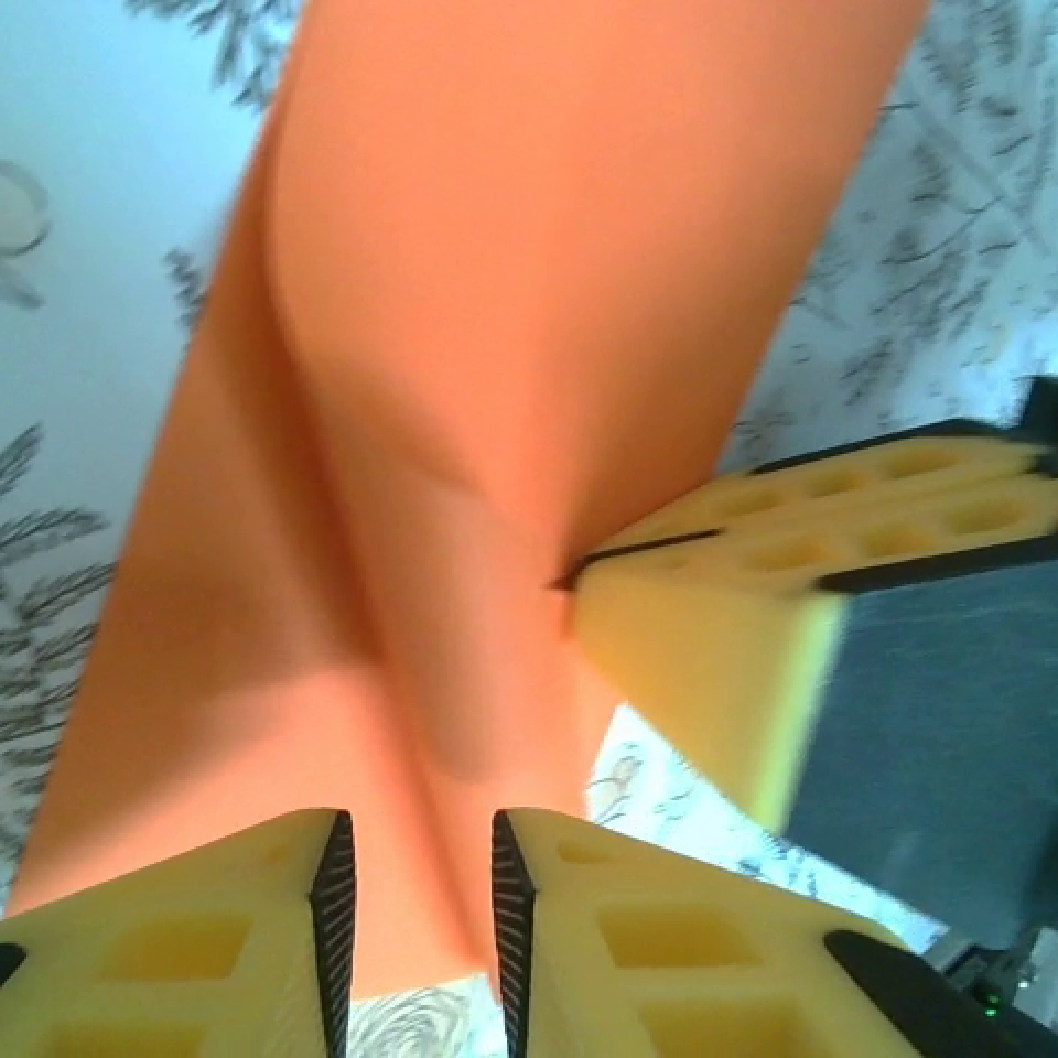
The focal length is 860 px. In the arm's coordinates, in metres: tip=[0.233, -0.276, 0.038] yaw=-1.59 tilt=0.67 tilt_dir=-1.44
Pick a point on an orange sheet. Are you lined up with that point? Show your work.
Orange sheet: pixel (525, 232)
Where the gripper would land if it went straight down: (307, 744)
Offset right in the image ≈ 0.035 m
Offset up in the image ≈ 0.063 m
Image right, in the arm's axes = (cos(yaw), sin(yaw)) = (cos(-1.59), sin(-1.59)) = (-0.019, -1.000)
Image up, in the arm's axes = (-sin(yaw), cos(yaw)) = (1.000, -0.019)
Move = offset right · image right + offset up · image up = 0.035 · (-0.019, -1.000) + 0.063 · (1.000, -0.019) = (0.062, -0.036) m
Target = tip + move = (0.233, -0.276) + (0.062, -0.036) = (0.295, -0.312) m
Distance to move = √(0.062² + (-0.036)²) = 0.072 m
Lined up (within 0.02 m)? 0.072 ≥ 0.02, so no
